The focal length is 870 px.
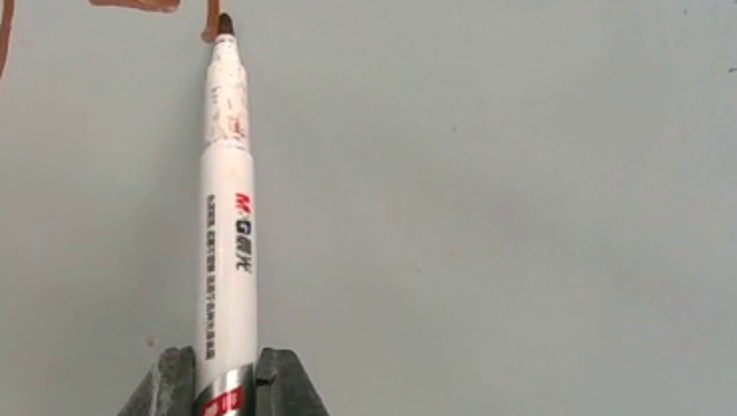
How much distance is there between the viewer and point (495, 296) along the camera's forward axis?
7.83 inches

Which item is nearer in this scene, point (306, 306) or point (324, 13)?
point (324, 13)

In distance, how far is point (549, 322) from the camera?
20.2cm

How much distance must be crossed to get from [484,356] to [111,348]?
8.8cm

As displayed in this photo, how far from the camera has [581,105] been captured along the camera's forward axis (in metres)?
0.18

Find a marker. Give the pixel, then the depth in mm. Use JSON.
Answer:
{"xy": [231, 220], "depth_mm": 145}

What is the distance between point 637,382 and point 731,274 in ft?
0.11

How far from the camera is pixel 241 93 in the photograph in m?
0.16

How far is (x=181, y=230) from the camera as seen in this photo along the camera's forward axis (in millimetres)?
189

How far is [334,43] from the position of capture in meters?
0.18

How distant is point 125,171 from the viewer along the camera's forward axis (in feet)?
0.60

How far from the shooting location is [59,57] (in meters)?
0.17

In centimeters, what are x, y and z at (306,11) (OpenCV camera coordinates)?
(-1.3, -3.8, 17.3)

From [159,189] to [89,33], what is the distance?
0.04 metres

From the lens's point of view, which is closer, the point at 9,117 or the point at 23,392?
the point at 9,117

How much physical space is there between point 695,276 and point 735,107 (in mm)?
38

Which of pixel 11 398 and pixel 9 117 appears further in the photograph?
pixel 11 398

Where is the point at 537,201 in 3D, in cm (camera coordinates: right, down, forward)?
(3.5, -0.1, 19.1)
